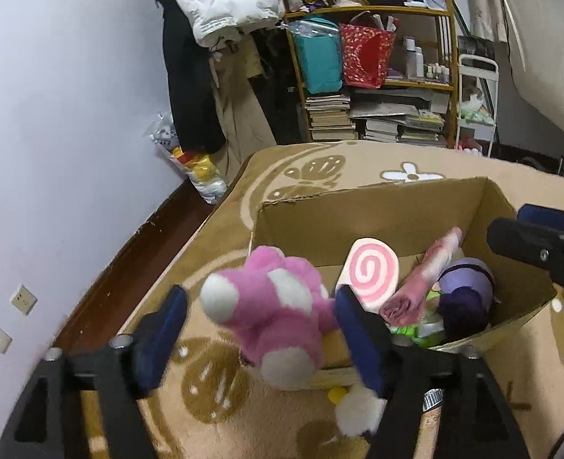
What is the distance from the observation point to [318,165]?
0.489 meters

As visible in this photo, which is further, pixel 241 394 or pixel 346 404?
pixel 241 394

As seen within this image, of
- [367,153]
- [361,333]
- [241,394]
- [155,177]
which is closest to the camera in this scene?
[361,333]

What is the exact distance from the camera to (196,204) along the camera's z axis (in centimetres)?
128.1

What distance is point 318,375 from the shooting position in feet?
0.431

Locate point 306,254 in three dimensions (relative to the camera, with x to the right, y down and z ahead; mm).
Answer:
(27, 27, 278)

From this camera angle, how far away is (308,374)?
94mm

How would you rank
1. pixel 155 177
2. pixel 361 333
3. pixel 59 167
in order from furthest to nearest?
pixel 155 177, pixel 59 167, pixel 361 333

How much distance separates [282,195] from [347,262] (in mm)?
231

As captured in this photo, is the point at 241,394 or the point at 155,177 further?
the point at 155,177

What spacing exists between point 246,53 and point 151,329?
1090 mm

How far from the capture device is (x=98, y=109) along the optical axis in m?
0.720

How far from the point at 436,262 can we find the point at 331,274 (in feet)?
0.390

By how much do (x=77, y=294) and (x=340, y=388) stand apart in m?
1.036

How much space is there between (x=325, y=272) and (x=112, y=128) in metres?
0.983

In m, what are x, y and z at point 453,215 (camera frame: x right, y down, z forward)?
(0.185, -0.013, 0.233)

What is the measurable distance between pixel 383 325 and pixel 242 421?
19.1 centimetres

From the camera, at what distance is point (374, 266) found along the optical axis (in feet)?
0.734

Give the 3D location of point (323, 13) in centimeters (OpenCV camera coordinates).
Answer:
(18.2, -83.1, 73.0)

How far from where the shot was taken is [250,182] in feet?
1.656

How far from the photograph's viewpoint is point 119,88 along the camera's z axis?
0.771 m

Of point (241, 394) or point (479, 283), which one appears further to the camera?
point (241, 394)

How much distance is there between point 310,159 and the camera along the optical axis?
0.516 meters
